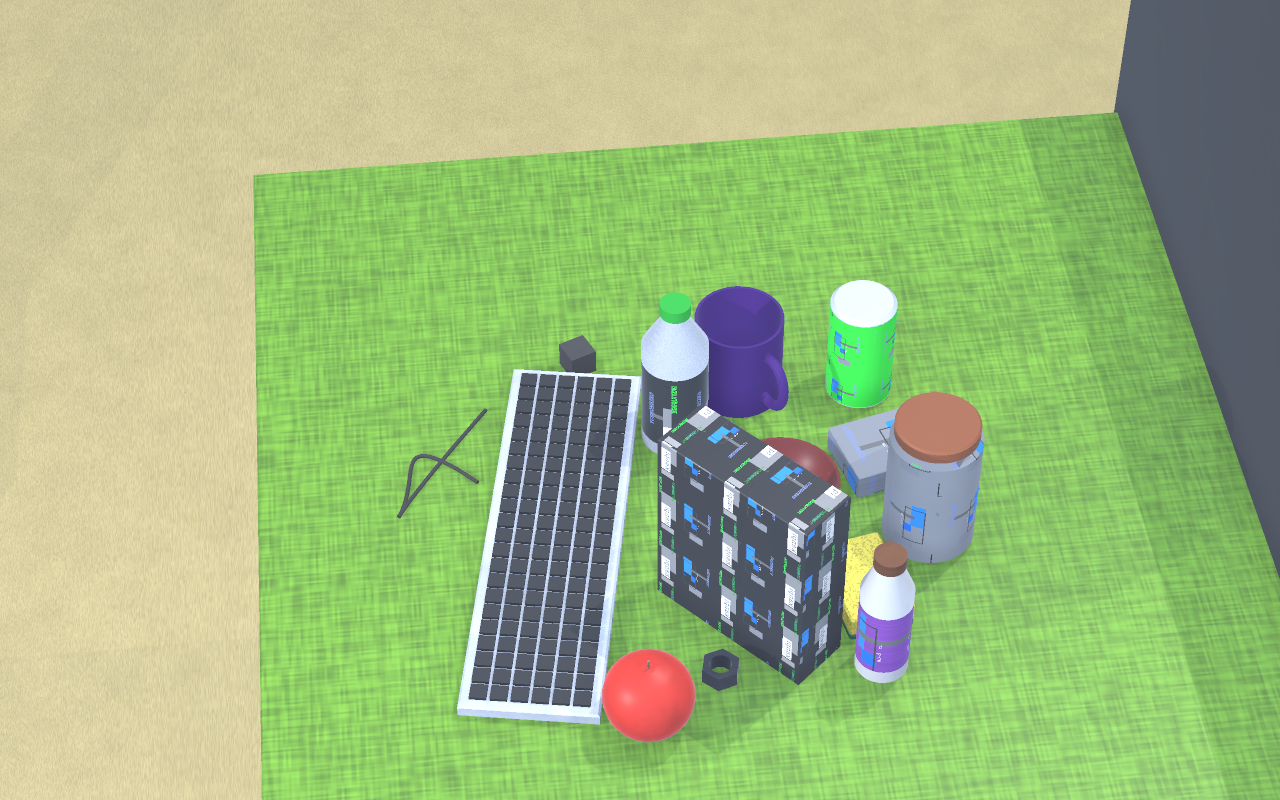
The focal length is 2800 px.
(1) Looking at this photo, what's the depth of the jar at (933, 476)?
A) 2.6 m B) 11.1 m C) 5.4 m D) 1.2 m
Solution: A) 2.6 m
(2) How far into the scene is the spot at pixel (0, 569), counting from the camera?
A) 3.8 m B) 1.8 m
Solution: A) 3.8 m
(3) Tell me the distance from the viewpoint to the bottle at (885, 616).
A) 5.1 m B) 2.5 m
Solution: B) 2.5 m
(4) What is the direct line distance between the bottle at (885, 616) and the spot at pixel (512, 501)?
A) 0.4 m B) 0.2 m
Solution: A) 0.4 m
(5) Find the distance between the spot at pixel (499, 513) and the spot at pixel (889, 586).
A) 0.4 m B) 0.2 m
Solution: A) 0.4 m
(6) The jar at (933, 476) from the spot at pixel (0, 569), distance?
A) 1.1 m B) 1.7 m
Solution: B) 1.7 m
(7) Can you tell how far the spot at pixel (791, 418) is from the camera?
A) 7.4 m B) 1.7 m C) 2.8 m D) 4.6 m
Solution: C) 2.8 m
